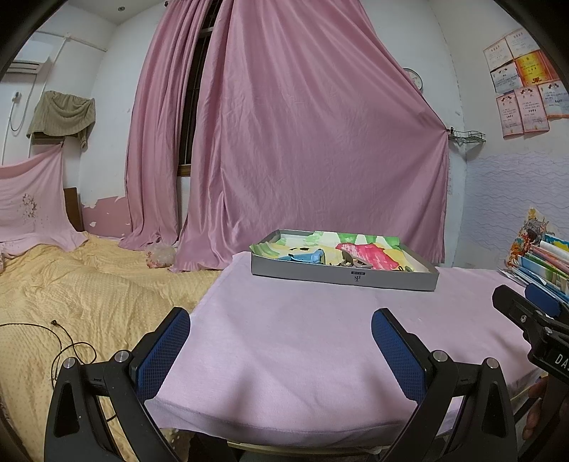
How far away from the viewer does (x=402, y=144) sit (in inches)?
40.63

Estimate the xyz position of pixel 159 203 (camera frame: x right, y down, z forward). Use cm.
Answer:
(-87.3, -32.0, 137.4)

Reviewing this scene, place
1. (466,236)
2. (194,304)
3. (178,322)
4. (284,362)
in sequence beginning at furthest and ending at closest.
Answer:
(466,236), (194,304), (284,362), (178,322)

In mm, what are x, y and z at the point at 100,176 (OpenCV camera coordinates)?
(-1692, -672, 1447)

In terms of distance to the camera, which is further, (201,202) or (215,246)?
(201,202)

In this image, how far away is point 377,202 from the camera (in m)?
1.13

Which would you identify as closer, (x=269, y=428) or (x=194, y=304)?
(x=269, y=428)

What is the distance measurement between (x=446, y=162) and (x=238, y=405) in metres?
1.54

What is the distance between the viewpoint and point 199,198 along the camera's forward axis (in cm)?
112.1

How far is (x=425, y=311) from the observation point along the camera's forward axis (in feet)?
0.88

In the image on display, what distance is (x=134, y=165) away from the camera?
1.33m

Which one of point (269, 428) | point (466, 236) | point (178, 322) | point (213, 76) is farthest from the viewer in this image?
point (466, 236)

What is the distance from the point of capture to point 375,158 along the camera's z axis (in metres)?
1.08

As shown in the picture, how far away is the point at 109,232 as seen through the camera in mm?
1591

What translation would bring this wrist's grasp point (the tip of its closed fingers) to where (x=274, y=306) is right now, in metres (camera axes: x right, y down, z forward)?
(-0.009, 0.043, 0.152)

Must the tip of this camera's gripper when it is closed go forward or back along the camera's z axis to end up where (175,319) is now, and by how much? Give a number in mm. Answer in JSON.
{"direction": "back", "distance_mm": 41}

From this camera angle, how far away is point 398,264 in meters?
0.46

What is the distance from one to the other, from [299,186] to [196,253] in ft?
2.08

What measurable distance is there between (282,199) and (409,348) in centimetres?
111.0

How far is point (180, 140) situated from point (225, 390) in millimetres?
1547

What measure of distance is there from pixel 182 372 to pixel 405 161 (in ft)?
4.46

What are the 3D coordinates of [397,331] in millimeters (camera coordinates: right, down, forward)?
(51, 37, 82)

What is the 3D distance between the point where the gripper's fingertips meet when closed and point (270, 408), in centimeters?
8.7

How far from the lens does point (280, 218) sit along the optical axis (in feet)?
3.77

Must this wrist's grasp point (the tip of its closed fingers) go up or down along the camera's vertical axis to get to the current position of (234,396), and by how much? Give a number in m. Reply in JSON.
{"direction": "down", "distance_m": 0.082}

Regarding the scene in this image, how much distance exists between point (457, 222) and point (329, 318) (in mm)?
1525

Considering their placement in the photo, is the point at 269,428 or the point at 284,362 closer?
the point at 269,428
